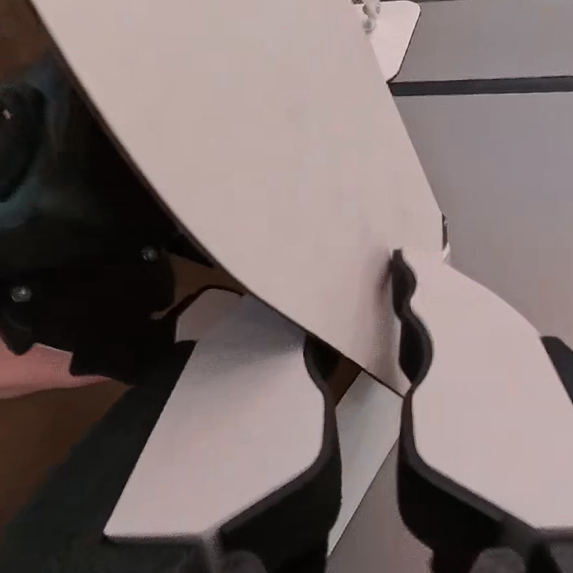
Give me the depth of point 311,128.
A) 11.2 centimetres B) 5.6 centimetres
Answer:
A
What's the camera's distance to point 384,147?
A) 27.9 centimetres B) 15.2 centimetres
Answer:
B
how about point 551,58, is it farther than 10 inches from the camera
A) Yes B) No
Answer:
A
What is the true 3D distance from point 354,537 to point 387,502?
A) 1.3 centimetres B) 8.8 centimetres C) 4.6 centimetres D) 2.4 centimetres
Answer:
D
